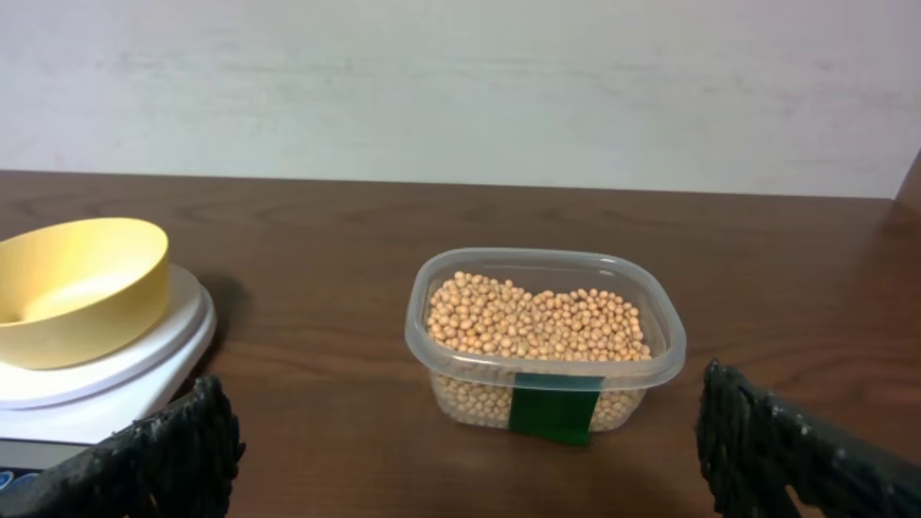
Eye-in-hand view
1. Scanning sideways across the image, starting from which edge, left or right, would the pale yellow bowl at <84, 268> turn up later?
right
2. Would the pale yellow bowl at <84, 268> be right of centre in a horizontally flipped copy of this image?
yes
